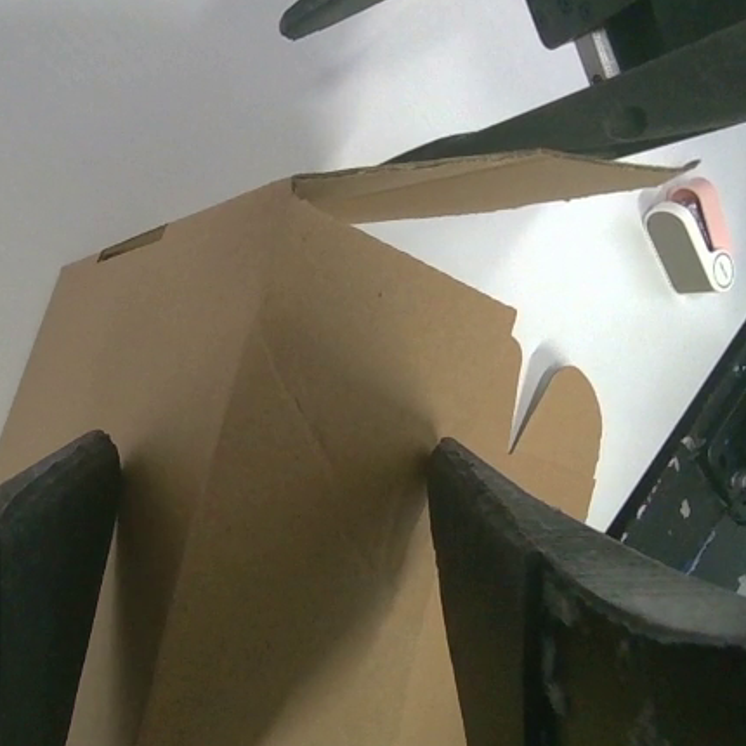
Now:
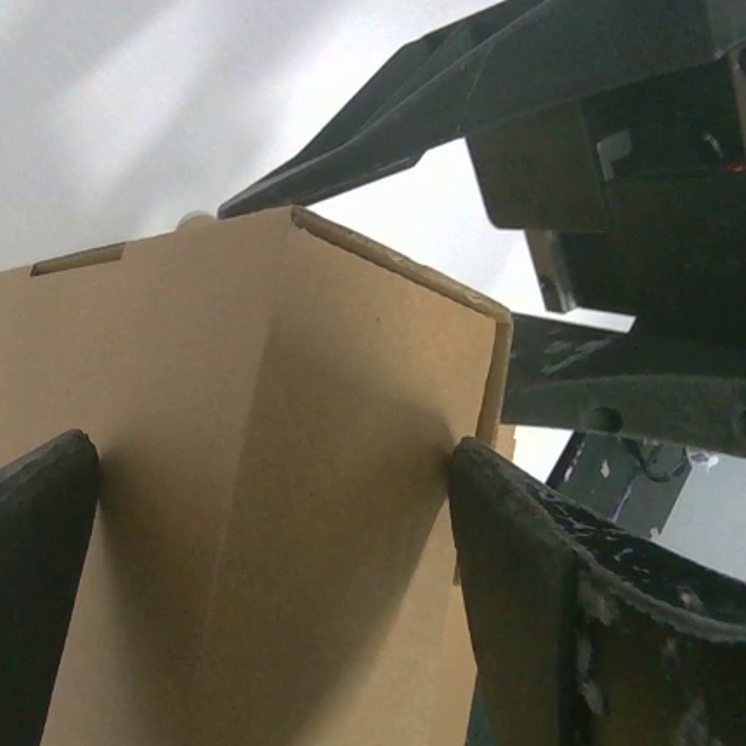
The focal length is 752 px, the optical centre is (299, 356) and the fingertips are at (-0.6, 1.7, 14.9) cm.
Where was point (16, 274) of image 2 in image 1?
[88, 262]
